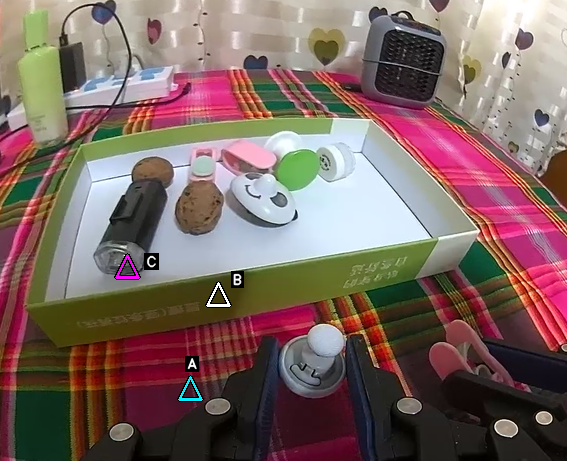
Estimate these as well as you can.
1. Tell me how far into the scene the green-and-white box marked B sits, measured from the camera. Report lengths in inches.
approximately 5.2 inches
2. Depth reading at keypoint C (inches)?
approximately 6.2 inches
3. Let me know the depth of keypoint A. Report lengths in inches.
approximately 4.9 inches
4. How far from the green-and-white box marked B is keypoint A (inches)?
approximately 1.7 inches
